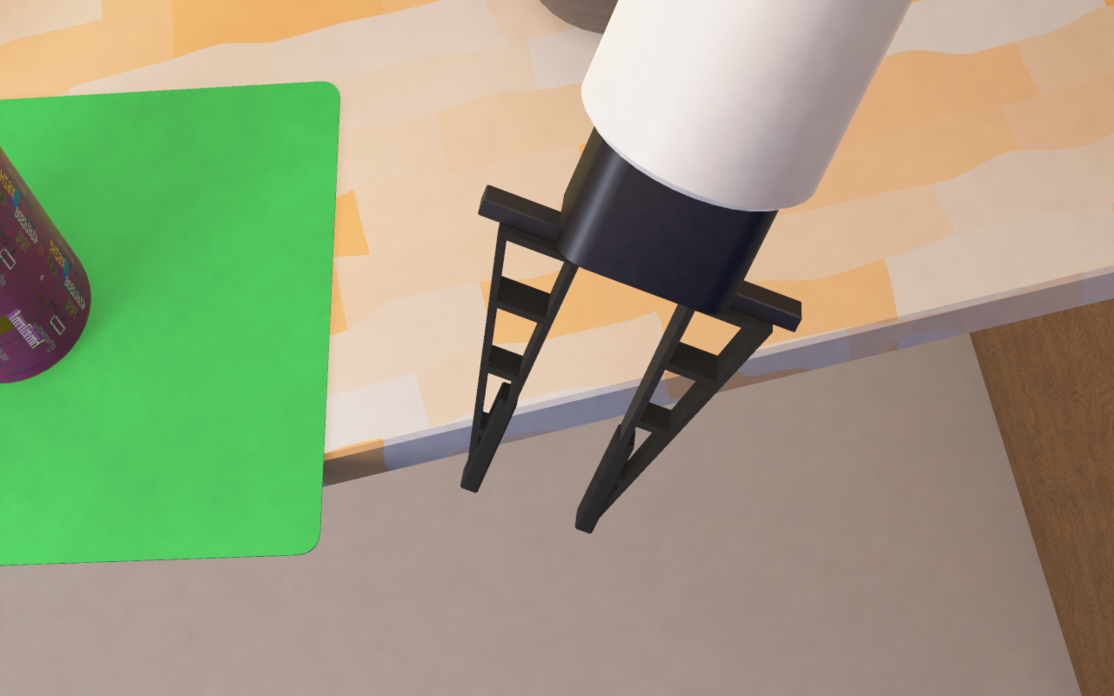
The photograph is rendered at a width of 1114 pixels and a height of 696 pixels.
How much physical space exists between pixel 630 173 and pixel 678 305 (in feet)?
0.227

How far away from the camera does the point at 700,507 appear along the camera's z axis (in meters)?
1.841

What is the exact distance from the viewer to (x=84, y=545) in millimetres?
912

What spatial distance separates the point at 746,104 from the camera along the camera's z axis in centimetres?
64.1

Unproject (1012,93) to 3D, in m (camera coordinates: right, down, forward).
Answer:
(0.180, -0.101, 0.944)

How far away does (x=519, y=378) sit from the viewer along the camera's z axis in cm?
73.1

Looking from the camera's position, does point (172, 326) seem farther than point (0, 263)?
Yes

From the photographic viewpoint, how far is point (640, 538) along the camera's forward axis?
1837mm

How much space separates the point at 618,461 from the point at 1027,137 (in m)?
0.278

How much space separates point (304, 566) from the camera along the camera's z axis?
73.24 inches

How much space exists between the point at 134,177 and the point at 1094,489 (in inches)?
29.64

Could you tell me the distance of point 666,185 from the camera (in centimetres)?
66.0

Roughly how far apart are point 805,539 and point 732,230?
116.6 cm

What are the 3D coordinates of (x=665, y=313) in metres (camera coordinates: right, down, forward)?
(0.042, -0.013, 0.924)

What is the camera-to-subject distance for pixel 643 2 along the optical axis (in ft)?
2.127

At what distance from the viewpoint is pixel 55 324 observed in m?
0.922

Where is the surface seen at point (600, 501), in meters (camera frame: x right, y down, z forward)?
(0.014, 0.049, 0.755)

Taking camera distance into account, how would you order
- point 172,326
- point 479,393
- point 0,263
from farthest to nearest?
point 172,326 > point 0,263 > point 479,393

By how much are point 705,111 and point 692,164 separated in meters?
0.016

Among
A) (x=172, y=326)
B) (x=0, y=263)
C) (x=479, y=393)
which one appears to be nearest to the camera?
(x=479, y=393)

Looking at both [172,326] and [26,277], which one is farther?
[172,326]

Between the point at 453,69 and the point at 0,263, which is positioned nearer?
the point at 0,263

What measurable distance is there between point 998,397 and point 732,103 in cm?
120.0
